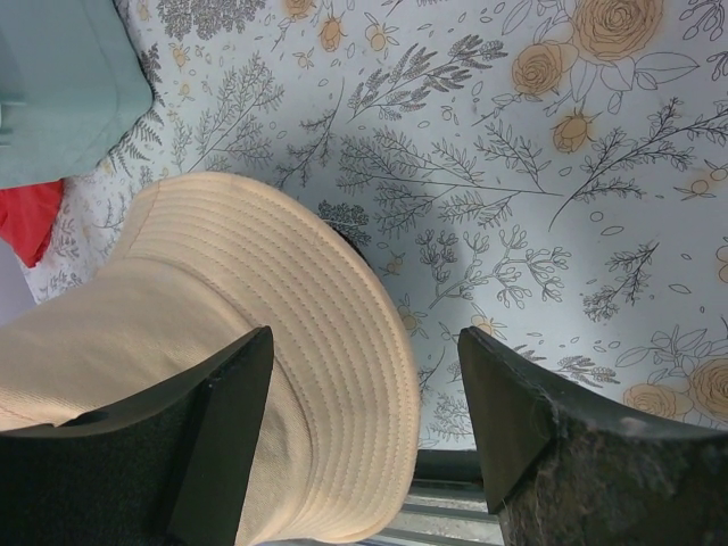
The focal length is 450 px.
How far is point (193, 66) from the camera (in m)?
0.383
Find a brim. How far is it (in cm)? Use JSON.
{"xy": [291, 278], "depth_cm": 21.4}
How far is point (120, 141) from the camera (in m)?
0.473
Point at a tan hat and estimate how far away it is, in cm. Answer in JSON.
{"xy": [218, 256], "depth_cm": 21.8}
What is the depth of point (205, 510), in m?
0.090
